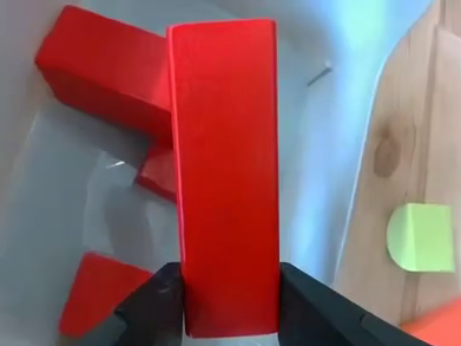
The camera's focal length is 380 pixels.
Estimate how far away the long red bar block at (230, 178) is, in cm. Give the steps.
Actual size ≈ 2.3 cm
Endpoints: (178, 181), (276, 176)
Size in pixels = sqrt((276 - 178)^2 + (181 - 176)^2) = 98 px
Depth = focal length * actual size / size in pixels = 380 * 2.3 / 98 = 8.9 cm
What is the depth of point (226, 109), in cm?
8.9
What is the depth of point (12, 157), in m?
0.167
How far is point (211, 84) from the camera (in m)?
0.088
